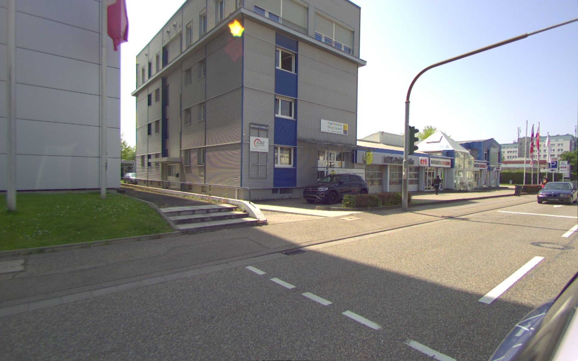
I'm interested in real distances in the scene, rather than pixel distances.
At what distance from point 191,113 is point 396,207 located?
1546 cm

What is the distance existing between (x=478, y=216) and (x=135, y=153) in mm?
33038

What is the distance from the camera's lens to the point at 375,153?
24.1 meters

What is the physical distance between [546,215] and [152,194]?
642 inches

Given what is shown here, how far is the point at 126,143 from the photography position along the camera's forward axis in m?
54.7

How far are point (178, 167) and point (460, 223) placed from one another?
20.9 metres

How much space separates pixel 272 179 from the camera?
17.8 metres

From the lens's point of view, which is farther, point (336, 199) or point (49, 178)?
point (336, 199)

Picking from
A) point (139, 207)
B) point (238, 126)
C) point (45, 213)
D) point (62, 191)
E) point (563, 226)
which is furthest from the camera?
point (238, 126)

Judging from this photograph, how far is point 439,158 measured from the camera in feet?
104

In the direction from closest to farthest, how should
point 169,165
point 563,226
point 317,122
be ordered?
point 563,226 < point 317,122 < point 169,165

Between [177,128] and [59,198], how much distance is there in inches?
640

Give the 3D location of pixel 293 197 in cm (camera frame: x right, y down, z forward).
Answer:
(49, 120, 1846)

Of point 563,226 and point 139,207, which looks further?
point 563,226

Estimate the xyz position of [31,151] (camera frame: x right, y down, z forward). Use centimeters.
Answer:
(-897, -86, 1059)

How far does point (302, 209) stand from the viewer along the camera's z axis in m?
12.2

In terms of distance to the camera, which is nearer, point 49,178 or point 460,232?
point 460,232

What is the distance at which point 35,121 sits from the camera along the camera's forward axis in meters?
10.6

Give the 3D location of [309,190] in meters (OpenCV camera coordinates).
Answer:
(1.30, 0.66, 15.63)

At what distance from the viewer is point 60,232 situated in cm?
583

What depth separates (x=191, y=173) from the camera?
21692 millimetres

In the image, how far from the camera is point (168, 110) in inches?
1030

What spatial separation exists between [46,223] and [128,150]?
55791mm
